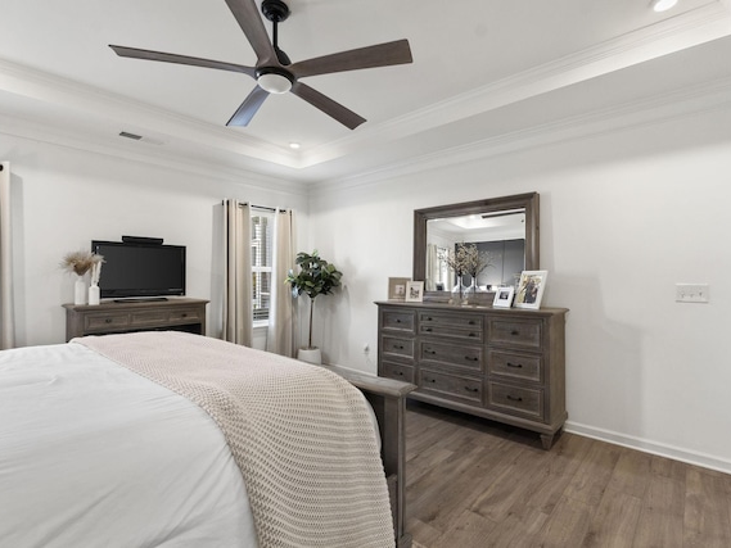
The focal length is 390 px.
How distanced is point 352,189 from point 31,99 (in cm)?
300

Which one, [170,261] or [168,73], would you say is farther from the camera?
[170,261]

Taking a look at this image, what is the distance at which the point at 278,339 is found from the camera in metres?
4.90

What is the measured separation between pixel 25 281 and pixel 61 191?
821 mm

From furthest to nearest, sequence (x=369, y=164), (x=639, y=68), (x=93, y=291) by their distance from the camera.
(x=369, y=164)
(x=93, y=291)
(x=639, y=68)

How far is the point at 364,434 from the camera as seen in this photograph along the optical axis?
145 cm

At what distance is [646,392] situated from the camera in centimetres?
274

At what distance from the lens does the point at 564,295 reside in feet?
10.3

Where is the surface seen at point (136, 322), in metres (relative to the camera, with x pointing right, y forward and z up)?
(-2.00, 3.49, -0.43)

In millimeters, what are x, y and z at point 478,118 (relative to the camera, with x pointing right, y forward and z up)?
(904, 3098, 1239)

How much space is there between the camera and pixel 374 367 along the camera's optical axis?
15.1 feet

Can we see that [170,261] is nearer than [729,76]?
No

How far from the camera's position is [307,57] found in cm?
263

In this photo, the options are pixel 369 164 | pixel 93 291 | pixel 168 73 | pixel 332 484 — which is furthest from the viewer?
pixel 369 164

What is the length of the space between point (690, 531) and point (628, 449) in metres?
0.96

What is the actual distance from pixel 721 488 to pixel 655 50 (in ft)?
8.55

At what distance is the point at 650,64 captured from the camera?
2.33 m

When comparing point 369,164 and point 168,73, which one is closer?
point 168,73

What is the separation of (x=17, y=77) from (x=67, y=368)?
8.02 ft

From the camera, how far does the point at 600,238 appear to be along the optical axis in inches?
117

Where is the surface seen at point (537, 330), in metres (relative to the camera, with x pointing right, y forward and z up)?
(1.26, 2.82, -0.41)

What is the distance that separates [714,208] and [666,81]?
89cm

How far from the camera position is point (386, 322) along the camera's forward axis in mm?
3773
